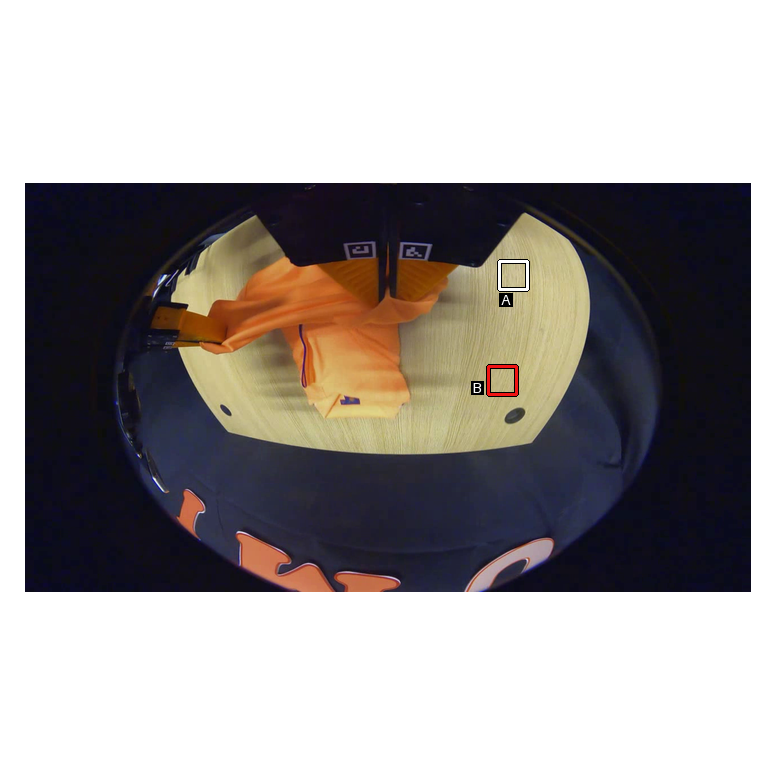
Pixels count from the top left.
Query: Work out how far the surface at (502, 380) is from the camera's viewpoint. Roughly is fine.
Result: Approximately 270 mm
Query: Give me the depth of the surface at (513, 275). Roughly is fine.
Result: Approximately 161 mm
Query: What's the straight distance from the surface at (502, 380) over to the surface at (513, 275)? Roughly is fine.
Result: Approximately 196 mm
